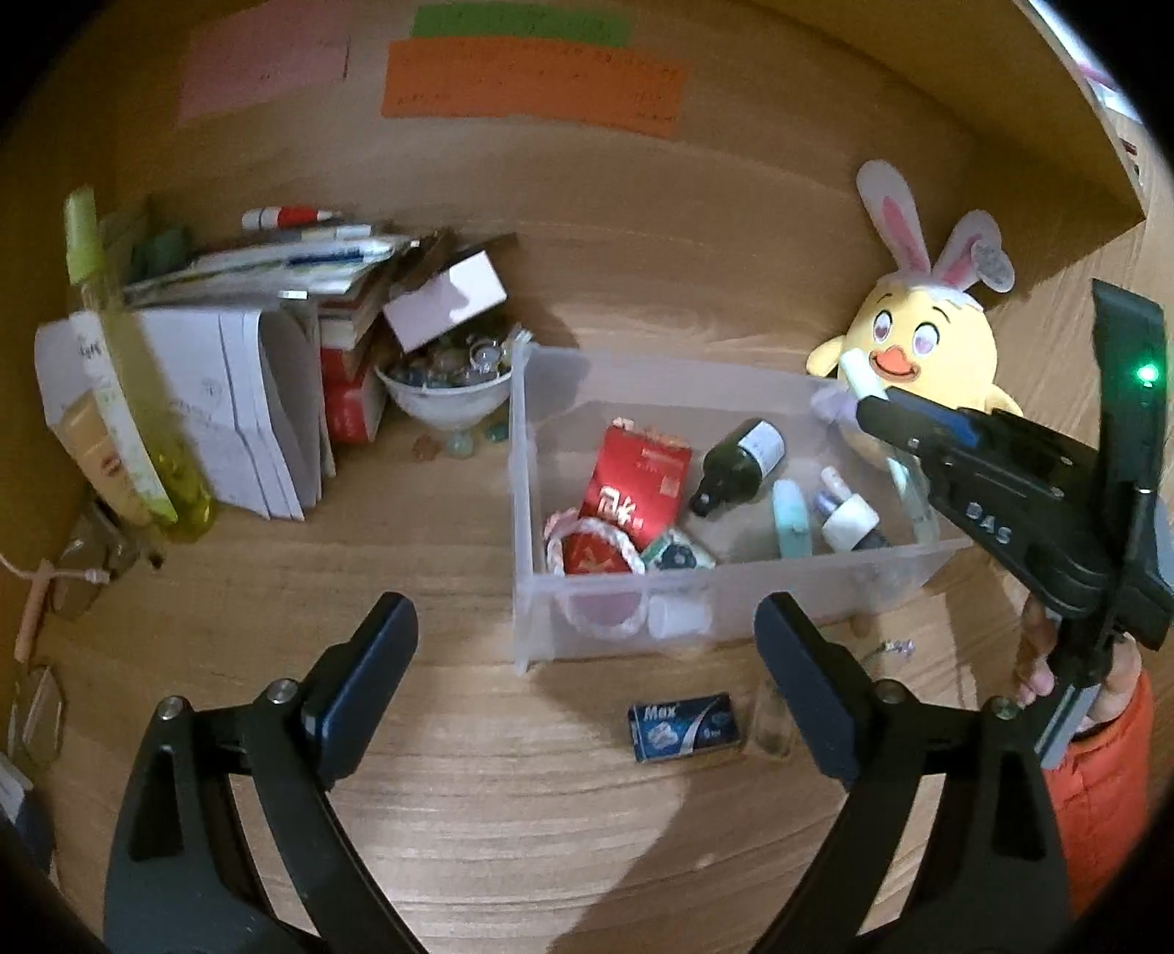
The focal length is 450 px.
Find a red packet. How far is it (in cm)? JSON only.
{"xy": [637, 481], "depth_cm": 26.4}
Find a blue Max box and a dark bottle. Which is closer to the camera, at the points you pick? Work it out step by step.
Blue Max box: at (666, 730), depth ≈ 17.5 cm
Dark bottle: at (735, 465), depth ≈ 26.9 cm
Compare the depths: 17.5 < 26.9
Answer: blue Max box
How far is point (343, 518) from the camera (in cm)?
24.1
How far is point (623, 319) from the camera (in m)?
0.36
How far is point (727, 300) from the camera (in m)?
0.36
